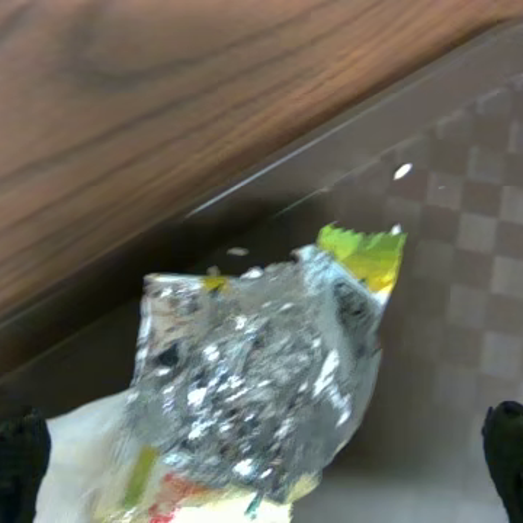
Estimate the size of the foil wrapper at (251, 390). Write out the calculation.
Physical span ≈ 5.3 cm
Edge pixels: (238, 485), (270, 267)
Span in pixels = √((270 − 238)² + (485 − 267)²) = 220 px
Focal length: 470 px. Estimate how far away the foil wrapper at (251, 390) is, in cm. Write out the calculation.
Depth = focal length × physical span / span in pixels = 470 × 5.3 / 220 = 11.3 cm
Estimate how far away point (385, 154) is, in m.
0.16
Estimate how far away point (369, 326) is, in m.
0.10
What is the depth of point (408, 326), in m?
0.15
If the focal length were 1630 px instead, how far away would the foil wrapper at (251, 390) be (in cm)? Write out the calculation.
Depth = focal length × physical span / span in pixels = 1630 × 5.3 / 220 = 39.3 cm
